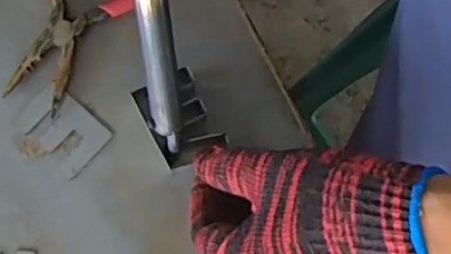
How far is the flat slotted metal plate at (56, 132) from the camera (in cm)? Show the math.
Edge pixels: (30, 101), (94, 157)
Real size ≈ 5.3 cm
Size in pixels = √((94 − 30)² + (157 − 101)²) = 85 px
Focal length ≈ 650 px
Depth = focal length × real size / size in pixels = 650 × 5.3 / 85 = 40.5 cm
